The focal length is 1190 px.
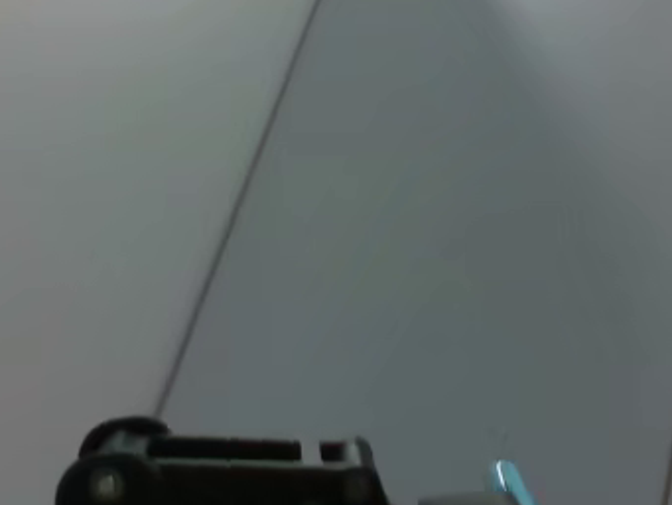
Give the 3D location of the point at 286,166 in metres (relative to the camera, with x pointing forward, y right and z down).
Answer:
(0.929, -0.039, -0.067)

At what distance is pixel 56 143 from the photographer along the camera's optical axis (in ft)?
2.744

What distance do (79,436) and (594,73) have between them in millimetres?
424

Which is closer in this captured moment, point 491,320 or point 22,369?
point 491,320

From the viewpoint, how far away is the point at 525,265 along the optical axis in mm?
706

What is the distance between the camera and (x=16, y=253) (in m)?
0.810

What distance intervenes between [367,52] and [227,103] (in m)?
0.118

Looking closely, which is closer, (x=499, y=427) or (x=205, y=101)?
(x=499, y=427)

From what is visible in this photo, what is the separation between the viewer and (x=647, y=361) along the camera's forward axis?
0.617 meters

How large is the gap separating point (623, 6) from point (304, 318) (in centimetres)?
29.3

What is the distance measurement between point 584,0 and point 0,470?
0.495 meters

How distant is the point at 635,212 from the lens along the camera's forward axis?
672mm

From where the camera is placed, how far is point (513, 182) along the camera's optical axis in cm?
75.0

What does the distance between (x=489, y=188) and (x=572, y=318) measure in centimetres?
12.8

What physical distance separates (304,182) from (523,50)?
0.647ft

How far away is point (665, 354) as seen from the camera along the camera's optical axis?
0.613 metres

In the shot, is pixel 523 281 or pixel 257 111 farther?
pixel 257 111

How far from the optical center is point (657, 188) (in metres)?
0.671

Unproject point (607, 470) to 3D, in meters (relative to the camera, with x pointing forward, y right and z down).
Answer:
(0.600, 0.134, 0.107)

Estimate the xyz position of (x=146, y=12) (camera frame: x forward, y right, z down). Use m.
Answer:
(0.898, -0.144, -0.182)

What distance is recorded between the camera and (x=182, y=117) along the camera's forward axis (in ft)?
2.994

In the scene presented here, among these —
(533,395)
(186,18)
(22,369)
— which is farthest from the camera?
(186,18)

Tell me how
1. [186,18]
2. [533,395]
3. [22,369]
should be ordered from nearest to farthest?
[533,395], [22,369], [186,18]
